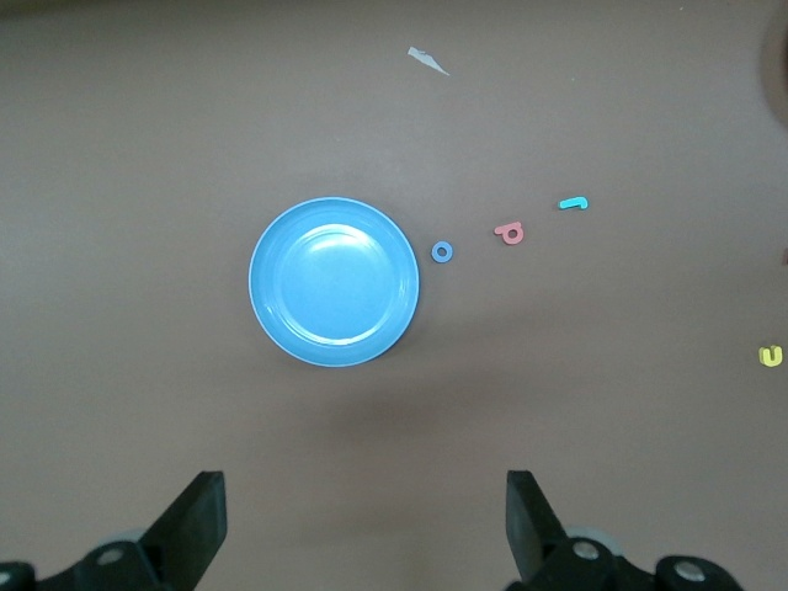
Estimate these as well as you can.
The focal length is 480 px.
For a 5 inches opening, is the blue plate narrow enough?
no
